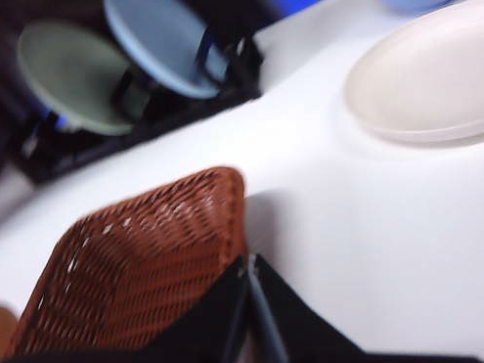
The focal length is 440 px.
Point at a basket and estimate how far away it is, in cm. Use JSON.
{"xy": [131, 266], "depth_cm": 41.6}
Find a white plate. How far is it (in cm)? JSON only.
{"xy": [468, 68], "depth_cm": 41.0}
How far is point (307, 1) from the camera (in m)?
0.716
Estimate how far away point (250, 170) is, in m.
0.471
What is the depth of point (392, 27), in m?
0.544
